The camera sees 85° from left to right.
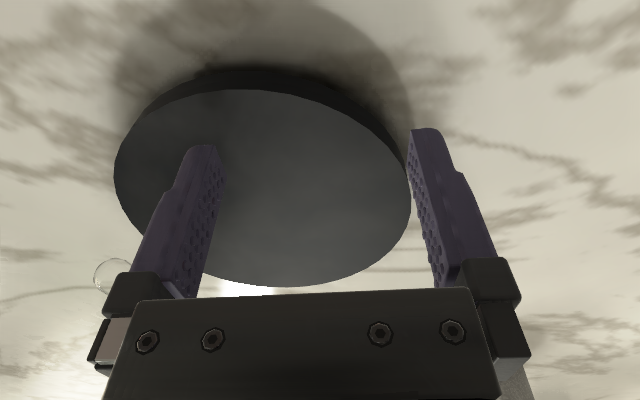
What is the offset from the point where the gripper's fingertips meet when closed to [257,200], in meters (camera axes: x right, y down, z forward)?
(-0.028, 0.017, 0.039)

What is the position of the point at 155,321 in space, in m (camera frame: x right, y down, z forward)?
(-0.033, 0.024, 0.070)

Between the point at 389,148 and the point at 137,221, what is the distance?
0.455 feet

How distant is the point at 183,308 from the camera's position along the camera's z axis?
7.1cm

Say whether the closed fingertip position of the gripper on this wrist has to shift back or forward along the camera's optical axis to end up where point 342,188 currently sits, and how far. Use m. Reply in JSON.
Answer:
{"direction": "forward", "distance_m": 0.035}

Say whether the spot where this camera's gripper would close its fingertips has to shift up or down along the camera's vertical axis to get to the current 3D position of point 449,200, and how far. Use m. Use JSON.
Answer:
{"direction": "down", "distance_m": 0.017}

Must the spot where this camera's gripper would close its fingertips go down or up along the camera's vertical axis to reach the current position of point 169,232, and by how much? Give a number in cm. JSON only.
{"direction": "down", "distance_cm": 2.6}

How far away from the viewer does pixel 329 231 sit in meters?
0.187

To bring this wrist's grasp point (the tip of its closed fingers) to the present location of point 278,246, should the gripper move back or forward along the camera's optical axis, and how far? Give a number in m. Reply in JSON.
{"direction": "forward", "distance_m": 0.068}

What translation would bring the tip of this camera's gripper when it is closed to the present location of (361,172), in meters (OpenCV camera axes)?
(0.021, 0.005, 0.028)

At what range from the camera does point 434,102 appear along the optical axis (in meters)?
0.159

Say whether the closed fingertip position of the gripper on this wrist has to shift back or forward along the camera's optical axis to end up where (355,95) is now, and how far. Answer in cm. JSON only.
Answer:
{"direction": "forward", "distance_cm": 2.8}

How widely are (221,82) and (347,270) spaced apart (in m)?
0.136

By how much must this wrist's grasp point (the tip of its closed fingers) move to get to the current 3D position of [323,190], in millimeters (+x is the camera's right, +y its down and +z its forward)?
(4, 13, 35)

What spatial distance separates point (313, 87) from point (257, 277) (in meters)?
0.137

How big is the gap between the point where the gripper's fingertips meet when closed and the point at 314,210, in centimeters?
5.0

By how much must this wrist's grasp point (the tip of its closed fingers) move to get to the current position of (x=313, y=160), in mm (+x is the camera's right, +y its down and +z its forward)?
(0, 0, 23)

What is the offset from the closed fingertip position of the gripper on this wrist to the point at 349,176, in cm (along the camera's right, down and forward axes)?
(1.6, 0.6, 3.0)

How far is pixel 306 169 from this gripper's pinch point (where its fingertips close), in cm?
2.6

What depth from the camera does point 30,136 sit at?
178 millimetres
